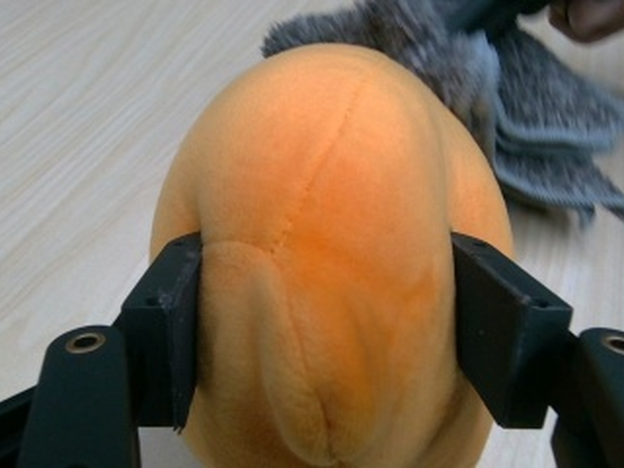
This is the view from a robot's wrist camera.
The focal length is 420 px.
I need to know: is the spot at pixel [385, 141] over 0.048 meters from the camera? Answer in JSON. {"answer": true}
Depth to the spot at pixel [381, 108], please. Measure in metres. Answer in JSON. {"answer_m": 0.083}
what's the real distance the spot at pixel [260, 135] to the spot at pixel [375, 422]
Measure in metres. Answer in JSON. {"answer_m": 0.058}
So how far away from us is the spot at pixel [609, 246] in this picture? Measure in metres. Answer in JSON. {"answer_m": 0.214}
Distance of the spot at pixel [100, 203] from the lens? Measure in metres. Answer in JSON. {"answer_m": 0.213}
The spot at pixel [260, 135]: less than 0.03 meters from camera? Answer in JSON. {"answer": false}
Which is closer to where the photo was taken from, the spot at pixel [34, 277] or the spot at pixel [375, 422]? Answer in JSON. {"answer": "spot at pixel [375, 422]"}
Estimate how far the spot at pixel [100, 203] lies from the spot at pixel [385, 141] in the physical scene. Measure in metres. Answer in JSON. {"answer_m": 0.181}
